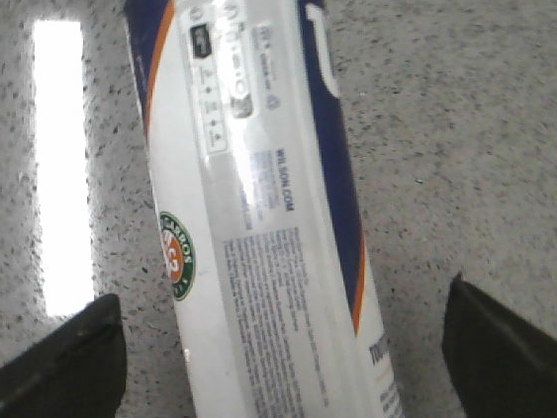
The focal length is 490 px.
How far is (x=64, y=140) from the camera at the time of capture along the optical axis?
0.659 feet

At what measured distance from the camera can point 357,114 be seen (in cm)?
23.0

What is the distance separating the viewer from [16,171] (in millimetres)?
197

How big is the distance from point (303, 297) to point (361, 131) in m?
0.14

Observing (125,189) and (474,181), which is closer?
(125,189)

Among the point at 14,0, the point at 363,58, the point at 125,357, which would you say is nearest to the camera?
the point at 125,357

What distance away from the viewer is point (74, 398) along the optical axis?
0.296ft

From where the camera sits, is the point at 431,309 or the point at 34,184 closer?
the point at 34,184

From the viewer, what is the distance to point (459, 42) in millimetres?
244

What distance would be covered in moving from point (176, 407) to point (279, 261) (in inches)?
5.26

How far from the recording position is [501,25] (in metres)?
0.25

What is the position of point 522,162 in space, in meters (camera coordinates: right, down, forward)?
(0.124, -0.024, 0.250)

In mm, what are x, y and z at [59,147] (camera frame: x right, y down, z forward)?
(-90, -25, 200)

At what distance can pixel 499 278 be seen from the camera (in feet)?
0.80

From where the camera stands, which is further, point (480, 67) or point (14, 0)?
point (480, 67)

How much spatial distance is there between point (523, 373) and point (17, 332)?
184 millimetres

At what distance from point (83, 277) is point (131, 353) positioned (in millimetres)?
37

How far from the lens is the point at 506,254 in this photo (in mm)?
246

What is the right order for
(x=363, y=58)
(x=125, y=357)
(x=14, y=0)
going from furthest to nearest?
(x=363, y=58) → (x=14, y=0) → (x=125, y=357)

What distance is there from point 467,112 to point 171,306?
17.0 cm

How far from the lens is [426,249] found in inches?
9.30

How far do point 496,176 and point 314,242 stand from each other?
0.17 metres

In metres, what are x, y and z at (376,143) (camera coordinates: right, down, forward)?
(0.047, -0.031, 0.232)
